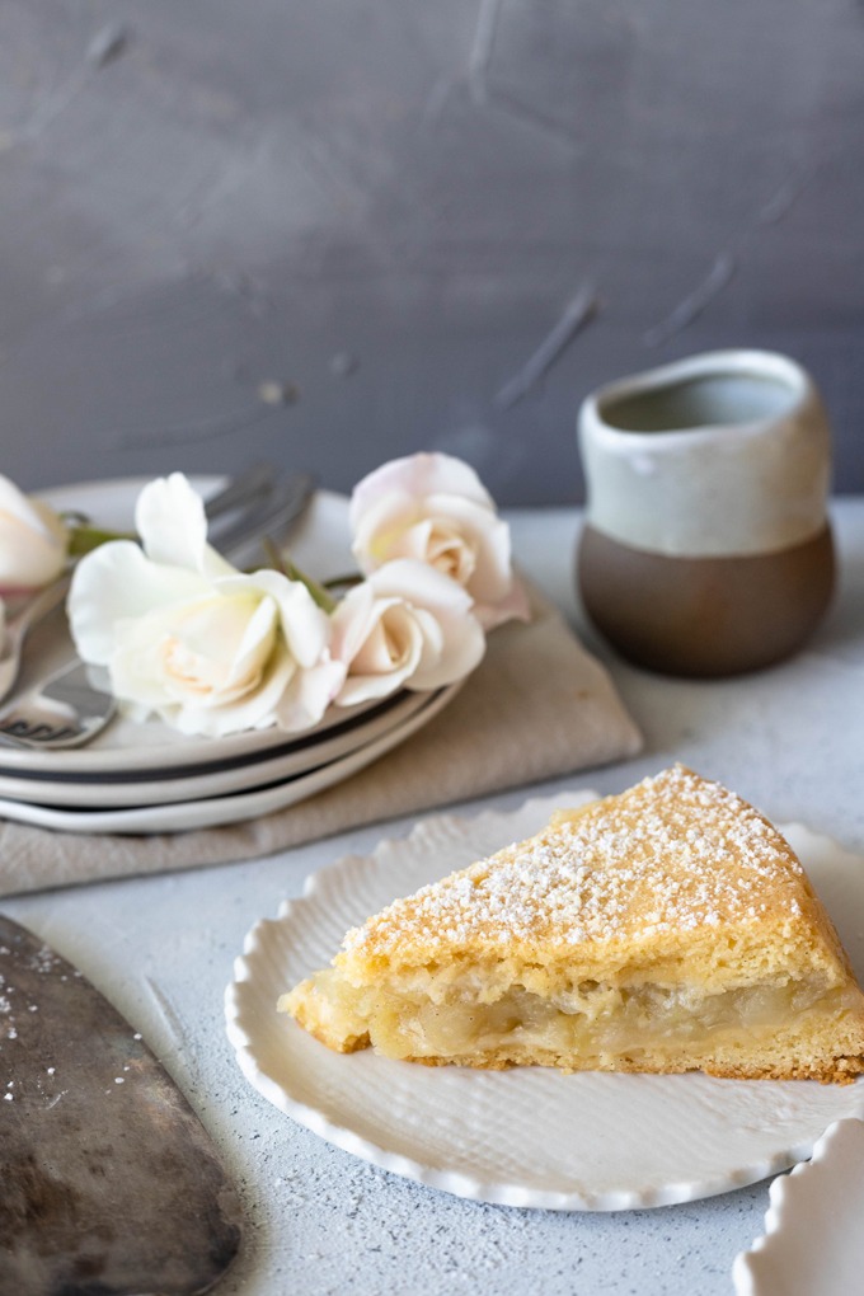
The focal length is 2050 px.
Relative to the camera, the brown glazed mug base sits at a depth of 57.6 cm.
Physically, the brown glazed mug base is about 6.9 cm in length.
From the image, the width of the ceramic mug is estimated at 6.7 cm.
